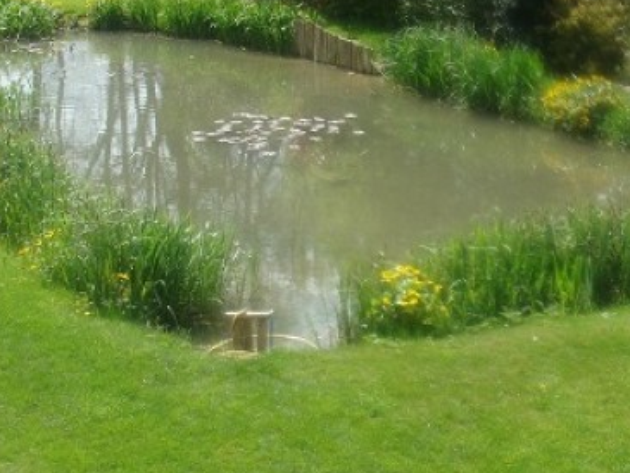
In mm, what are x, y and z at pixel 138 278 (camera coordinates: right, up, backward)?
(-1373, -330, -10296)

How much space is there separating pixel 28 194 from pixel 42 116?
5923 millimetres

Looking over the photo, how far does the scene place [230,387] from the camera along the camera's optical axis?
345 inches

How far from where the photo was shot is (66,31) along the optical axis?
23.5m

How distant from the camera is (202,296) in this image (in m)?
10.6

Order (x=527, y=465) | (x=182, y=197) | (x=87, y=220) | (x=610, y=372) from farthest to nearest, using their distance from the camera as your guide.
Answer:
(x=182, y=197) > (x=87, y=220) > (x=610, y=372) > (x=527, y=465)

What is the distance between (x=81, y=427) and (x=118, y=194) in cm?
602

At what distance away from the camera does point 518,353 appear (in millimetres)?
9319

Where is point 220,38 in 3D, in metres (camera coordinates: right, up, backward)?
(-1.66, 3.45, -22.97)

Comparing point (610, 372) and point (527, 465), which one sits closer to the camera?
point (527, 465)

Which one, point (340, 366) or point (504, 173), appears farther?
point (504, 173)

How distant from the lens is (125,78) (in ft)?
66.8

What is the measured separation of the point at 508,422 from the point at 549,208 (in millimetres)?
6219

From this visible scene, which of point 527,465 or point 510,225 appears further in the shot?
point 510,225

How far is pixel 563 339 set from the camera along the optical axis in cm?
954

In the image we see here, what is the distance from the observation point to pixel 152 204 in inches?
562

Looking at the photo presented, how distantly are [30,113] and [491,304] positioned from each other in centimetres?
895

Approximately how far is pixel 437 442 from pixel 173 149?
373 inches

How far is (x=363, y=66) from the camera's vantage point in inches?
825

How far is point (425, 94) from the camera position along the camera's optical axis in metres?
19.1

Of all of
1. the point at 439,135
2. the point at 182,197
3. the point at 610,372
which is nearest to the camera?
the point at 610,372

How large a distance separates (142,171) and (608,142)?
5.80 metres

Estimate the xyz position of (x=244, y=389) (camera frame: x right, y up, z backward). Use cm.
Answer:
(-47, -101, -874)
